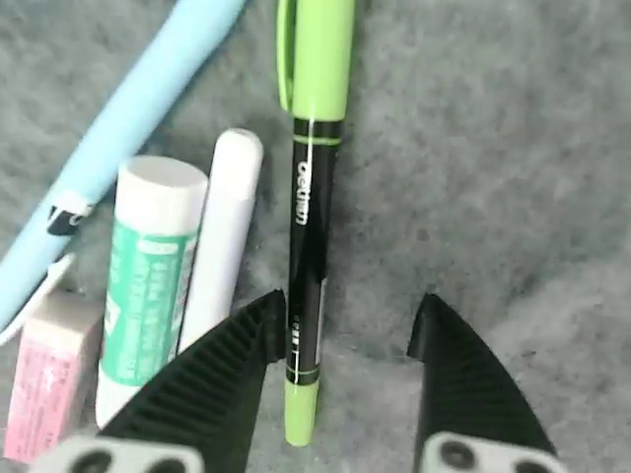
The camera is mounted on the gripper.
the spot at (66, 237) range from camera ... 12 centimeters
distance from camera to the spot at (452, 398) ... 9 centimeters
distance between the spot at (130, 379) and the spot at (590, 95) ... 14 centimeters
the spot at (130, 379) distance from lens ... 13 centimeters
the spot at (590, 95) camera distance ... 11 centimeters
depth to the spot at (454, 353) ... 10 centimeters
